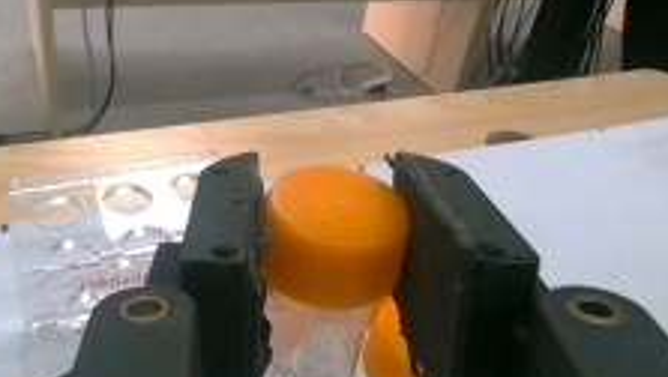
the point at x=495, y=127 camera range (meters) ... 0.501
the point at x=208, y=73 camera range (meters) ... 1.941
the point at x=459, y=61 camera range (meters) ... 1.932
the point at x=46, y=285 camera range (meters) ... 0.187
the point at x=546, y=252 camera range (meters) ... 0.355
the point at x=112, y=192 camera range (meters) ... 0.223
